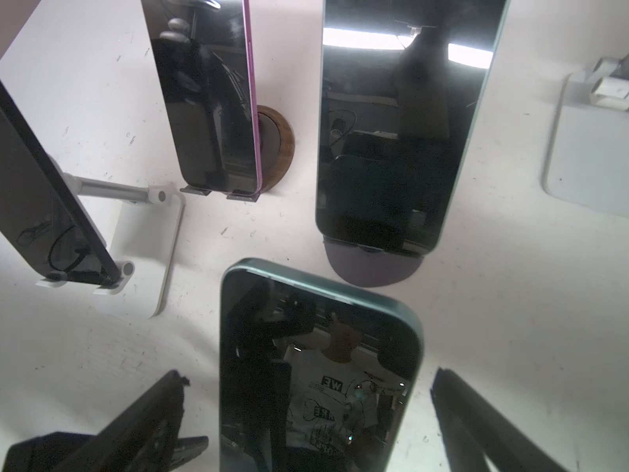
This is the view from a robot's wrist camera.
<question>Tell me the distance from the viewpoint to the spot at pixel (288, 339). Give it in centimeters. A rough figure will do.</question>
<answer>~9 centimeters</answer>
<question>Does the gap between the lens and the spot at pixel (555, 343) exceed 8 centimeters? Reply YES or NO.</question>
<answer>YES</answer>
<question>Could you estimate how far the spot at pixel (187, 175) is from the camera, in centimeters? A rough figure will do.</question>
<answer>~22 centimeters</answer>
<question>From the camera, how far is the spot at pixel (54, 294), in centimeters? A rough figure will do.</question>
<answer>~26 centimeters</answer>
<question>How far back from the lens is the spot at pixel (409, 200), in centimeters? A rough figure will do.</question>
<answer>~14 centimeters</answer>
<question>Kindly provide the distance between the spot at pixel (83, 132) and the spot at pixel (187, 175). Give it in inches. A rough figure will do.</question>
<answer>~8 inches</answer>
